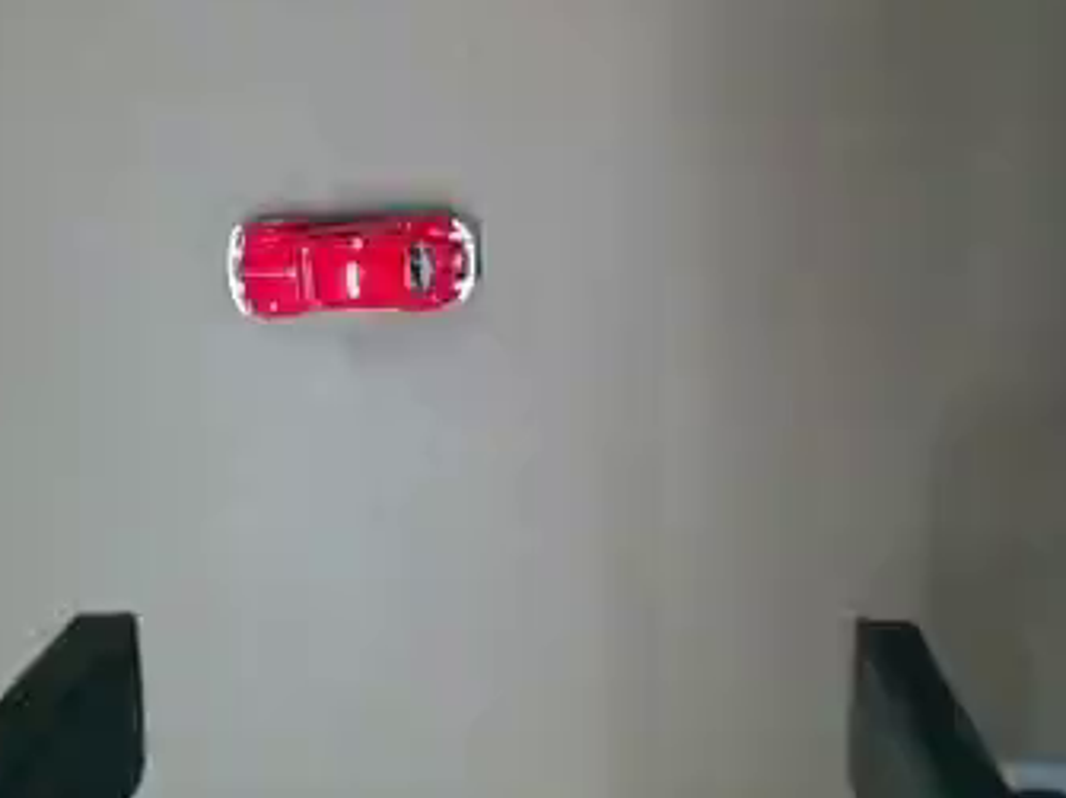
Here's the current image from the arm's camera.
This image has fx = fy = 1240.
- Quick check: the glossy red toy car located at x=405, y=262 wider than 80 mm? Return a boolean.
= false
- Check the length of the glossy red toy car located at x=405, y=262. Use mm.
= 116
